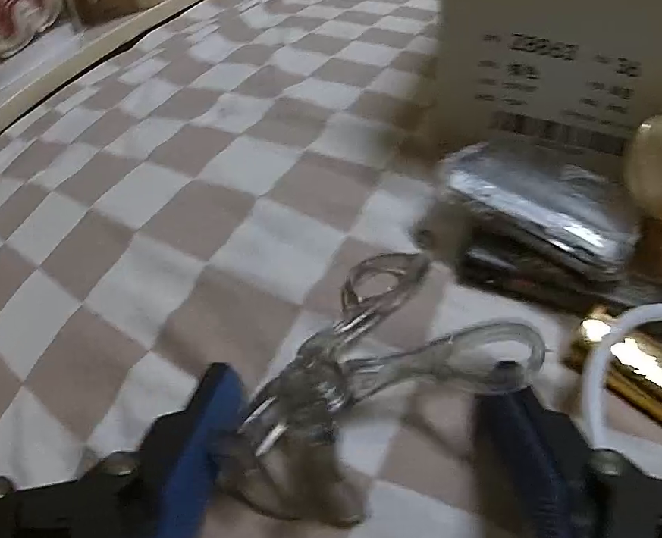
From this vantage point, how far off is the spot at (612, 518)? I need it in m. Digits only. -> 0.056
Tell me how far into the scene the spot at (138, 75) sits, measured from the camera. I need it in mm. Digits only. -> 309
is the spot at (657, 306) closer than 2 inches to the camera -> no
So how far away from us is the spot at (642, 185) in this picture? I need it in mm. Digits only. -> 133
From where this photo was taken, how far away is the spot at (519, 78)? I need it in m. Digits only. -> 0.171
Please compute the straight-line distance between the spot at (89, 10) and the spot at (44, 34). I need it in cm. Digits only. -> 6.8
